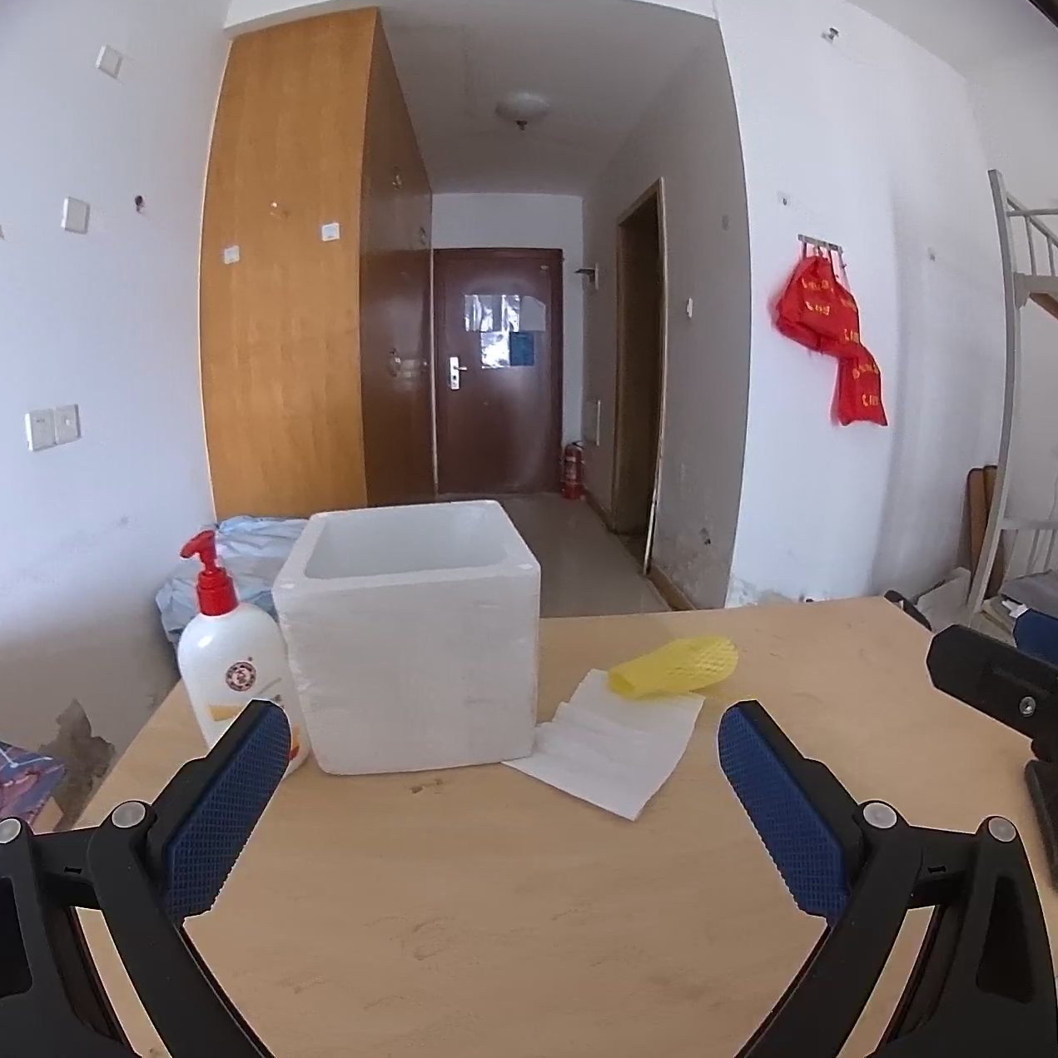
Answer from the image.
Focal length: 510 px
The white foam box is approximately 0.165 m in width.
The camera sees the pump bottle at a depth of 0.297 m.
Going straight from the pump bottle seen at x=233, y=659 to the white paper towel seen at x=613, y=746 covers 0.286 m.
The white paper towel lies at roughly 0.378 m from the camera.
